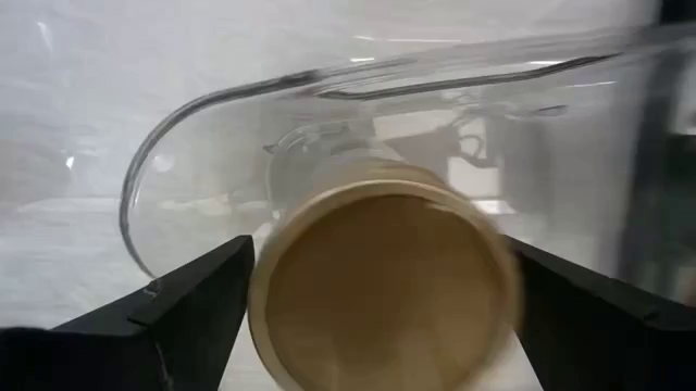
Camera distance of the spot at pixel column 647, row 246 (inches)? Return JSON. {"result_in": 7.9}
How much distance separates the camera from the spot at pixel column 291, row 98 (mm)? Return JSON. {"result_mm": 184}
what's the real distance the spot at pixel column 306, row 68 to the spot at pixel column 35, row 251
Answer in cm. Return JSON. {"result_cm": 18.5}
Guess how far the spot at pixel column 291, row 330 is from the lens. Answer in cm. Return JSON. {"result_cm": 9.4}
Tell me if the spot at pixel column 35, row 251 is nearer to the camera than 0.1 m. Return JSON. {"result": false}
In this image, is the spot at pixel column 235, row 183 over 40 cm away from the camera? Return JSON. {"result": false}
